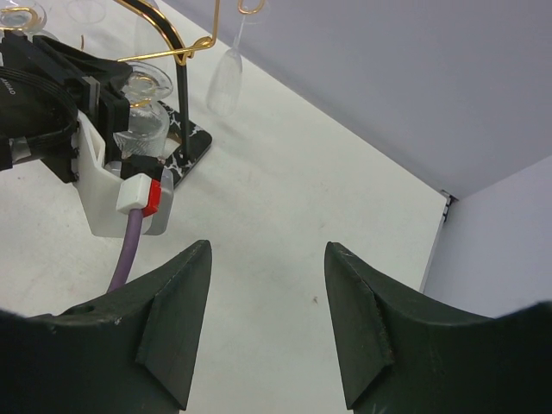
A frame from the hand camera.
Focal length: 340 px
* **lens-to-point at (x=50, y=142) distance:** 21 cm
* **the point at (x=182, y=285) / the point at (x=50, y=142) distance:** 17 cm
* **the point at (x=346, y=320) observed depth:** 11 cm
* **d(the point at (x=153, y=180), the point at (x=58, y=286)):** 39 cm
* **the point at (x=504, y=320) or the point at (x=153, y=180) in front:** the point at (x=504, y=320)
